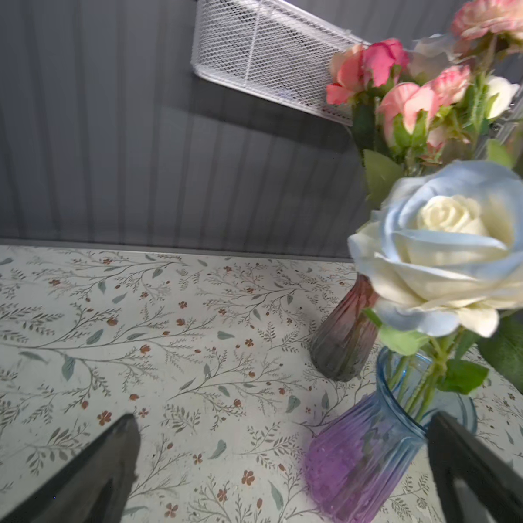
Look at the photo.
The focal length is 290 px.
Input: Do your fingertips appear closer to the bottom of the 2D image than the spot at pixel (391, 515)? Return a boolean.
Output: False.
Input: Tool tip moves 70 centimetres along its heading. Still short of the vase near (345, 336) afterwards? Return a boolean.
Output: False
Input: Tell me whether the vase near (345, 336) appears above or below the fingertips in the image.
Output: Above.
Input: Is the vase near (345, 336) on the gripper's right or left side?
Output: Right.
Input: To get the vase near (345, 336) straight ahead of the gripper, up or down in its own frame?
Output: Down.
